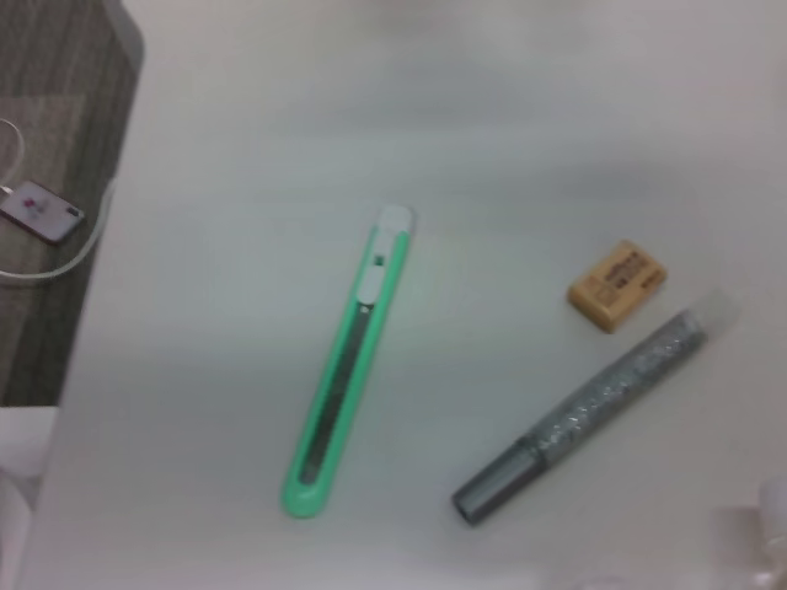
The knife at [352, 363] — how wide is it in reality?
Maybe 0.016 m.
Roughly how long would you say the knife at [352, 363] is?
Around 0.131 m, longest side.
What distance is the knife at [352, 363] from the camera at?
I'd estimate 0.279 m.
